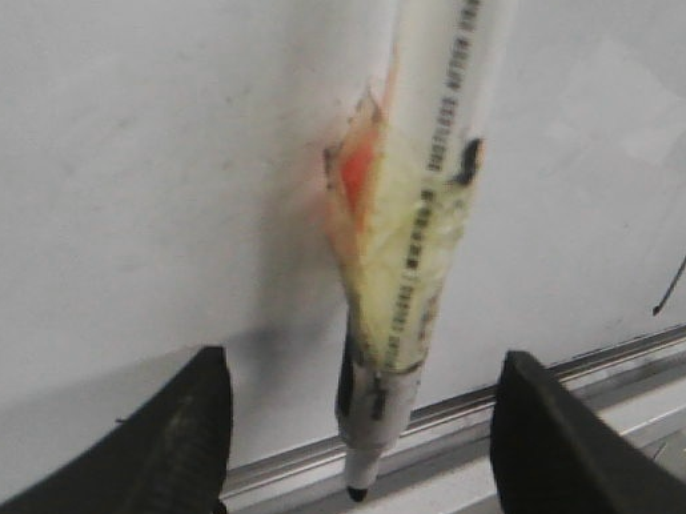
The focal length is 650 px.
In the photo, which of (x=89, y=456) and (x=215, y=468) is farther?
(x=215, y=468)

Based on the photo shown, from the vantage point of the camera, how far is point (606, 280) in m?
0.19

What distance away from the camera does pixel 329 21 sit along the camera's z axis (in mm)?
94

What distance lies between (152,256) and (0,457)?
45 mm

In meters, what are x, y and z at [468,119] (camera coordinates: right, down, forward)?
(0.017, -0.018, 0.085)

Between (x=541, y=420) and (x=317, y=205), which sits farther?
(x=317, y=205)

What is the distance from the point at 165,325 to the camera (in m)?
0.12

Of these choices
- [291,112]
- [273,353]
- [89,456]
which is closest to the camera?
[89,456]

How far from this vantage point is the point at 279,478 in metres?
0.16

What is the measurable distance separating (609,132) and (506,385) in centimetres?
7.2

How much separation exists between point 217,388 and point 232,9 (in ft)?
0.18

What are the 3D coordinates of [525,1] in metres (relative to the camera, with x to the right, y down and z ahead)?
(0.032, -0.044, 0.111)

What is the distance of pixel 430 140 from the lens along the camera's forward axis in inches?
3.38

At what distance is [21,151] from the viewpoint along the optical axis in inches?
3.36

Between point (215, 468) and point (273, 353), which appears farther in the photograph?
point (273, 353)

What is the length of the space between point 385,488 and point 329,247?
0.12 meters

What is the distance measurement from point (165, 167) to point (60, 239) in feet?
0.06

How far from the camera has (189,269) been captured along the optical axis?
11.0cm

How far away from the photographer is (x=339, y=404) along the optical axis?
0.12 meters

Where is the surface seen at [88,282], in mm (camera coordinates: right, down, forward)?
(-39, 4, 102)

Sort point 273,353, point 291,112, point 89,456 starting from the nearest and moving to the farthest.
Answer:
point 89,456, point 291,112, point 273,353

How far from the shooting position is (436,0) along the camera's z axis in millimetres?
76

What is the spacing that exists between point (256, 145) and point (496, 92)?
0.159 feet
